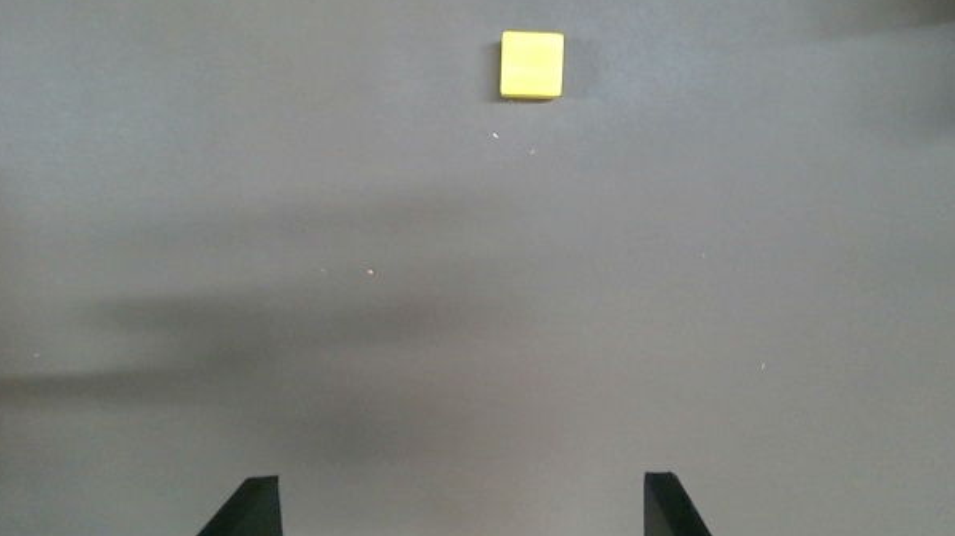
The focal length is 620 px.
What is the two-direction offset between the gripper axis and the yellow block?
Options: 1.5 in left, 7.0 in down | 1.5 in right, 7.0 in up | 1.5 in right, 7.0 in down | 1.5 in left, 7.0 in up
1.5 in right, 7.0 in up

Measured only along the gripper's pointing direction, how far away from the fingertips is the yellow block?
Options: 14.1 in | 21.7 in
14.1 in

